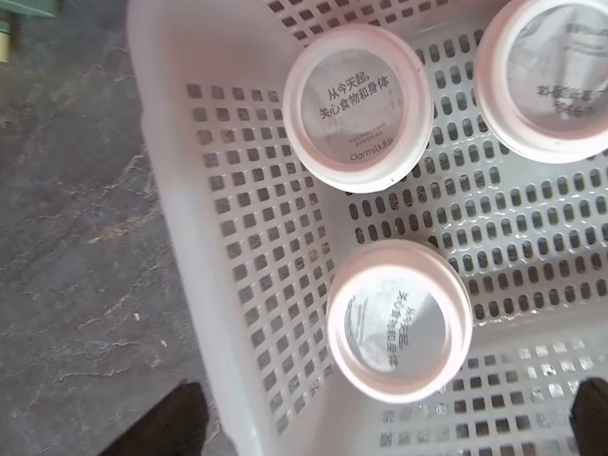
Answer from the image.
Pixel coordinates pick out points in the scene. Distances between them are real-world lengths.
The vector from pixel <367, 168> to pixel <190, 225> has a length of 8.0 cm.
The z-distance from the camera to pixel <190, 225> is 18.3 cm.
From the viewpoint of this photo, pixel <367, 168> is 16.4 cm away.
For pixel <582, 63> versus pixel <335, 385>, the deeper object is pixel <335, 385>.
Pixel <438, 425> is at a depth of 20.7 cm.
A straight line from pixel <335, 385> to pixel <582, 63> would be 20.7 cm long.
